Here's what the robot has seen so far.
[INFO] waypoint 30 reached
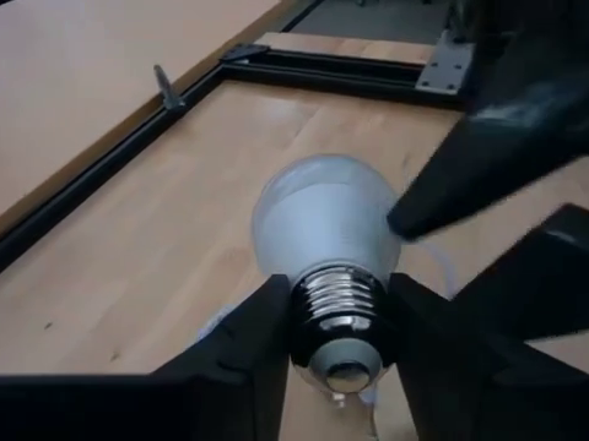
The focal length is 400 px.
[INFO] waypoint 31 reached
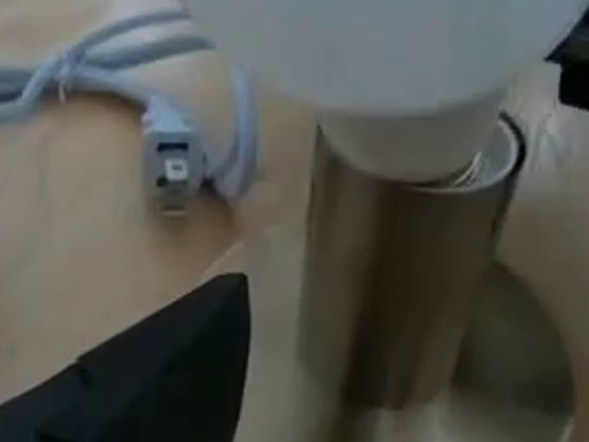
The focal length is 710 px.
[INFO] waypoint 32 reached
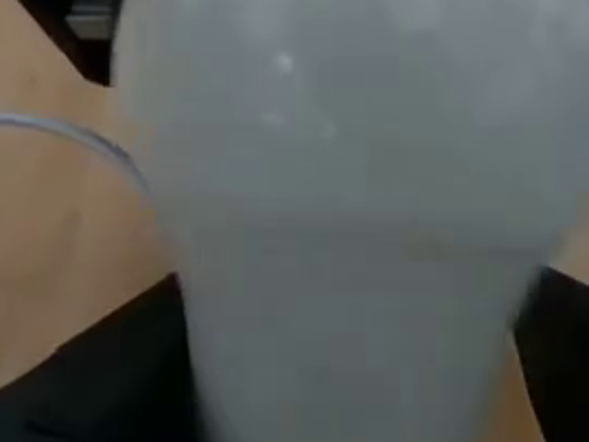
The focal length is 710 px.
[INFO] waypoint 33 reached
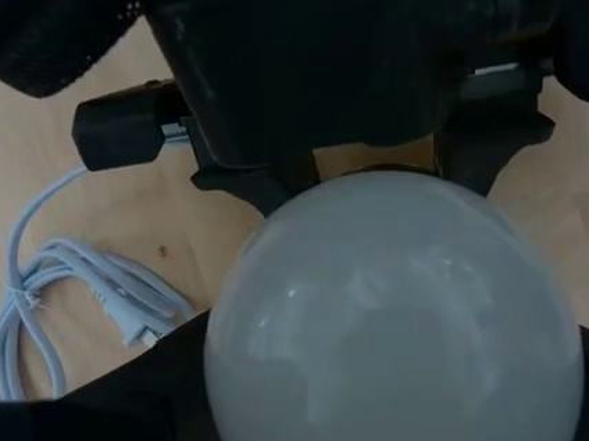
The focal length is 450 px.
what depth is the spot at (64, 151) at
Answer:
Estimated at 0.267 m.
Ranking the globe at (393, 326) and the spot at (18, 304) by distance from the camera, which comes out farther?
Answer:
the spot at (18, 304)
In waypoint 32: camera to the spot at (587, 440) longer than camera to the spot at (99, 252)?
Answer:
No
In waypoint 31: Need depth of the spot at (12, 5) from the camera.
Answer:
Depth: 0.356 m.
